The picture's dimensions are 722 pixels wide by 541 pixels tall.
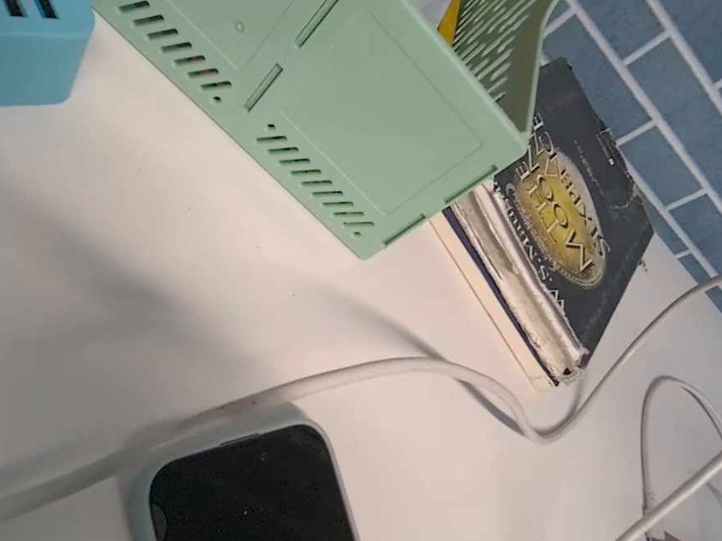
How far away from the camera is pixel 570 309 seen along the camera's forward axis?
324mm

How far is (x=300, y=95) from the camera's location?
0.707ft

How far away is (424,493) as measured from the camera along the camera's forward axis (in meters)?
0.234

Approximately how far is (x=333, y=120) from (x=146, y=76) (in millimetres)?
75

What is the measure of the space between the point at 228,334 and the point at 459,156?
4.17 inches

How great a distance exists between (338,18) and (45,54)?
93mm

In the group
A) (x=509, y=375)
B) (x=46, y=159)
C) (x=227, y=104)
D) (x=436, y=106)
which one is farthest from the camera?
(x=509, y=375)

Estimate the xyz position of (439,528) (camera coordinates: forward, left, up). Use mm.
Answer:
(232, -33, -103)

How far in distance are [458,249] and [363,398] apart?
0.113 m

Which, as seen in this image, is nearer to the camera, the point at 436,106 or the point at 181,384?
the point at 181,384

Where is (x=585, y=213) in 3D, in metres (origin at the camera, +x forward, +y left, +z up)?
(0.388, -0.147, 0.033)

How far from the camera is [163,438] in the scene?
16.7cm

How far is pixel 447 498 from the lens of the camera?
24.1 cm

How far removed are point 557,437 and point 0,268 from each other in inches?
11.10

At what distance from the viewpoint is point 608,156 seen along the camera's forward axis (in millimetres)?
448

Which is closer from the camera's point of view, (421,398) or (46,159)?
(46,159)

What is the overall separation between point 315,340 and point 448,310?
9.5 cm

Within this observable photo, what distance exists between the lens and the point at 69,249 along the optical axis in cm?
17.0

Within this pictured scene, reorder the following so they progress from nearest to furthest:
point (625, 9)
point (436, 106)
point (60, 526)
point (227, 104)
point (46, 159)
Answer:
point (60, 526) → point (46, 159) → point (436, 106) → point (227, 104) → point (625, 9)

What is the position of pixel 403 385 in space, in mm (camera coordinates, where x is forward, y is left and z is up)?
(250, -18, -50)

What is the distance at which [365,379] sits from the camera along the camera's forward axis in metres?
0.236

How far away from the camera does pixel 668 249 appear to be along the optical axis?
562 mm
